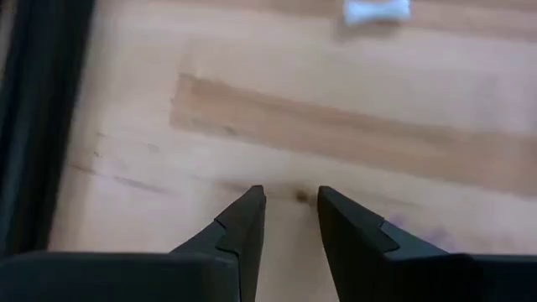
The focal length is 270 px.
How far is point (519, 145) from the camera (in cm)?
9.5
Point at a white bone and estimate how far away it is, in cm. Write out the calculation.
Pixel: (387, 13)
Edges: (344, 12), (409, 12)
Size in pixels = 409 - 344 = 65 px
Actual size ≈ 2.4 cm
Depth = focal length × actual size / size in pixels = 270 × 2.4 / 65 = 10.0 cm
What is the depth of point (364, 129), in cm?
10.4
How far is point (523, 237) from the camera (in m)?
0.094
